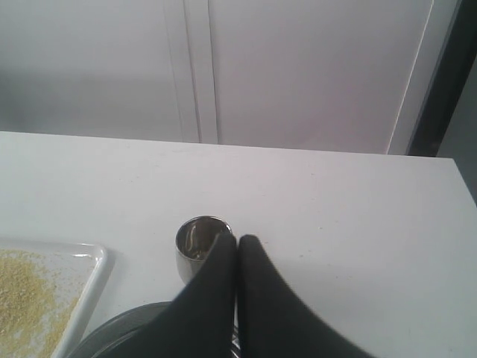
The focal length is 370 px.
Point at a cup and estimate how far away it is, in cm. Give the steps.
Pixel: (193, 240)
Edge pixels: (177, 263), (217, 217)
Size in the image = √((217 − 177)² + (263 − 217)²) = 61 px
Physical size ≈ 7.4 cm
Distance from the camera = focal length × physical size ÷ size in the image = 370 × 7.4 ÷ 61 = 44.9 cm
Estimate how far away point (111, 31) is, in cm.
109.0
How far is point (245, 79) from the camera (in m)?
1.102
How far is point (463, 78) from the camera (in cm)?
95.5
